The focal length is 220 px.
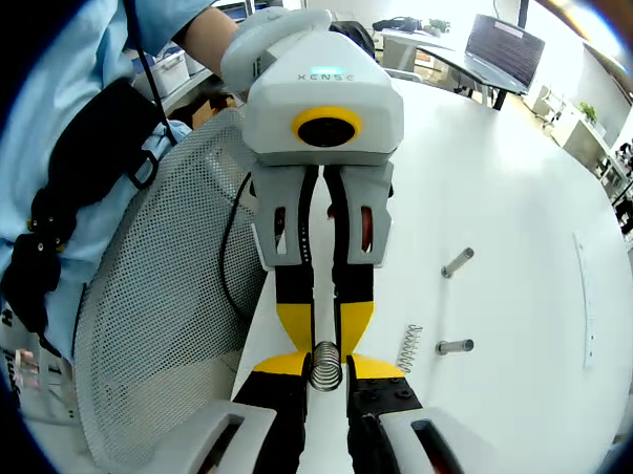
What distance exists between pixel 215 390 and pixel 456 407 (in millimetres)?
289

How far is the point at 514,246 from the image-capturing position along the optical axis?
0.237 meters

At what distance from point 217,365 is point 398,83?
749 millimetres

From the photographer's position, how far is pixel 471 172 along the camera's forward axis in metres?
0.311

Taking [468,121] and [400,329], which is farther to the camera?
[468,121]

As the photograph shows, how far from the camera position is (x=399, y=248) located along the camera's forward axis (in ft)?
0.835

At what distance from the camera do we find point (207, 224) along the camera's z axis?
0.234 metres

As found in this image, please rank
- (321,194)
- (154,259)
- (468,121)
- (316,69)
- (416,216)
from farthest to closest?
(468,121) > (321,194) > (416,216) > (154,259) > (316,69)

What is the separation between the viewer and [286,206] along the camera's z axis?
12.3cm

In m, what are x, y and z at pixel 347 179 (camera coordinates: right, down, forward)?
(0.018, -0.033, 0.123)

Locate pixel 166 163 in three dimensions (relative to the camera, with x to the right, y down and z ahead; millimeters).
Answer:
(-154, -78, 182)

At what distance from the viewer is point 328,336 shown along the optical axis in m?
0.213

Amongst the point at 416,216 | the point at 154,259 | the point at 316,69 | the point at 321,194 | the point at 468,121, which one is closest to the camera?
the point at 316,69

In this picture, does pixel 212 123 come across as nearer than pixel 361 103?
No

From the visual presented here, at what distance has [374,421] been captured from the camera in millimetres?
49

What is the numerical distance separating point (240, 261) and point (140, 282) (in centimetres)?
13.2

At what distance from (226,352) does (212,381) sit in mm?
44

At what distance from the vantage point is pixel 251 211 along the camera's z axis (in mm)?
285

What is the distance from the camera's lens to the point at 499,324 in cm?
19.1

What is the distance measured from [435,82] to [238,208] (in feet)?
10.579

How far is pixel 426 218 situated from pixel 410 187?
0.056 m

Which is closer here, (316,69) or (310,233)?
(316,69)

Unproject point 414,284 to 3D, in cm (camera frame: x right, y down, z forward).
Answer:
(11.0, 5.3, 23.1)
